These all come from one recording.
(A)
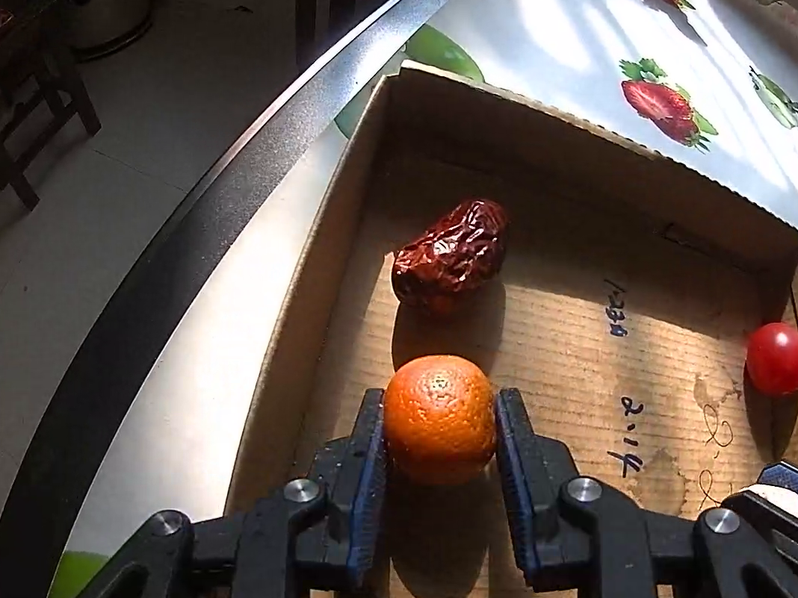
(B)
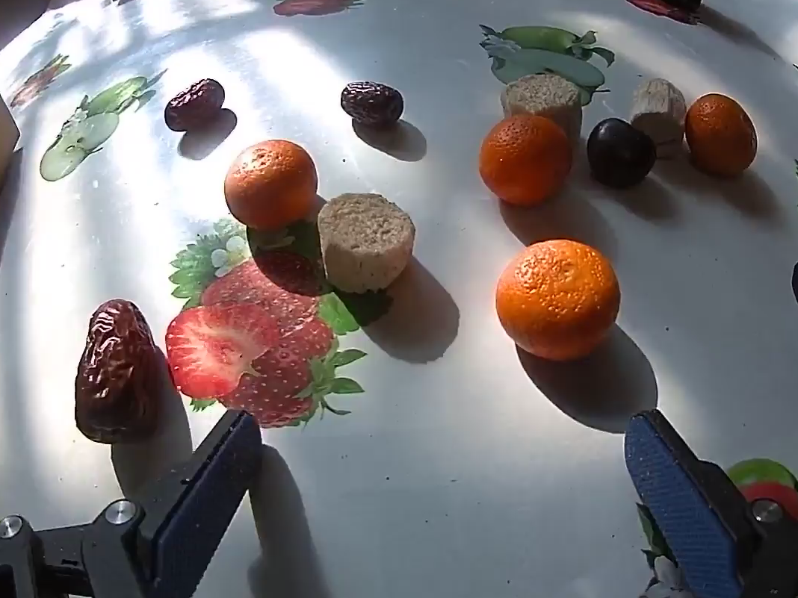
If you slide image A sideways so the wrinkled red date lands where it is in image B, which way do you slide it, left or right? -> left
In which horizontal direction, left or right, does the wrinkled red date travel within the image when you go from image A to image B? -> left
